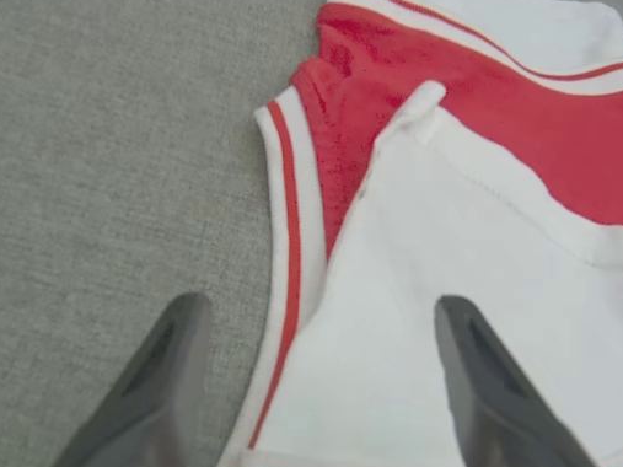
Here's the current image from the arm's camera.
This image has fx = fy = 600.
what is distance between pixel (3,23) and pixel (462,211)
Use m.
=> Approximately 0.15 m
how far away is pixel (4,463) from the camera in this shot
Use m.
=> Approximately 0.12 m
What's the distance to pixel (465,200) from the camera position (m)?
=> Approximately 0.19 m
distance camera pixel (178,62)
Use m.
=> Approximately 0.20 m
depth of pixel (462,211)
Use m.
=> Approximately 0.19 m
